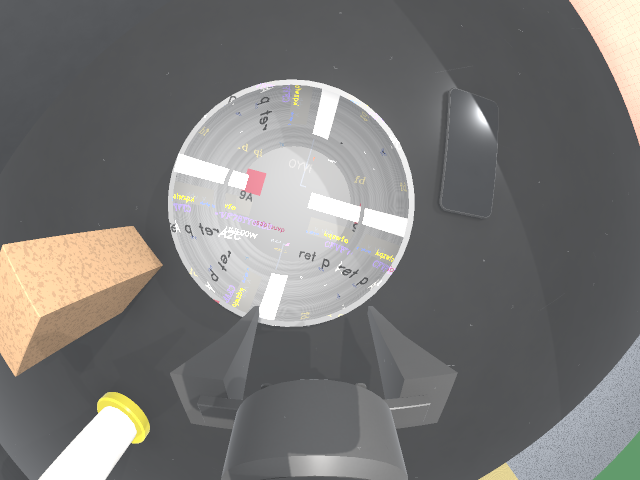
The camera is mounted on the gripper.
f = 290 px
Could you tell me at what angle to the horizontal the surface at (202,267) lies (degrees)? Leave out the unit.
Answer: 69
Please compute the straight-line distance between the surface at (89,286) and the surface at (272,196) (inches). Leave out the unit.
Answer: 7
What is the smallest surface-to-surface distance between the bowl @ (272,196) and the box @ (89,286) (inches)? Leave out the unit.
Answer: 2
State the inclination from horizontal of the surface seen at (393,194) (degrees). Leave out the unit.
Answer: 61
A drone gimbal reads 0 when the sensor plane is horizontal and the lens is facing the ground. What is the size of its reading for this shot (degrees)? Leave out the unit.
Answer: 6
